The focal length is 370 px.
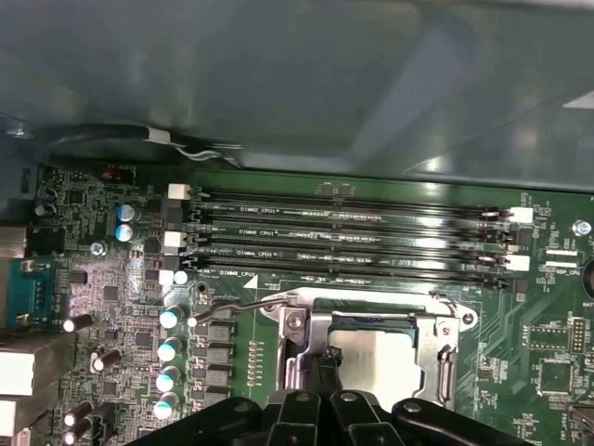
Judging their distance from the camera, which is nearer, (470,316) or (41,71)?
(41,71)

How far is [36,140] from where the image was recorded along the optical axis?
0.382 feet

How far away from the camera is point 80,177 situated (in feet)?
0.573

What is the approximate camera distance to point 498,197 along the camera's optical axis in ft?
0.572

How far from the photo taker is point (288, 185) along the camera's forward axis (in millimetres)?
174

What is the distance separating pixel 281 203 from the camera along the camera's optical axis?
17.3 centimetres

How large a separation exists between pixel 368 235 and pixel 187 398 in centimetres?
11.6

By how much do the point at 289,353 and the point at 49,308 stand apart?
0.116m

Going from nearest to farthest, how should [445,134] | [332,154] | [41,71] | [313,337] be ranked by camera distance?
[41,71] → [445,134] → [332,154] → [313,337]

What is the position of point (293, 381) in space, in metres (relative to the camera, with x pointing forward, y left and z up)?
(0.164, 0.001, -0.069)

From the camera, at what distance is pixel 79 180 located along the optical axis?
6.87 inches

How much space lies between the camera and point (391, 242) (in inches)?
6.84

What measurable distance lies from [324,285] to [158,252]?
0.264ft

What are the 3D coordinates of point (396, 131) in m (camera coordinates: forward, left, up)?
(0.107, -0.029, 0.028)

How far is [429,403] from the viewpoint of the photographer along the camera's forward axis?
101mm

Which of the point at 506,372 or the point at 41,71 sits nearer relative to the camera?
the point at 41,71

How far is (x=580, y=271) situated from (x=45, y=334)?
0.254 meters
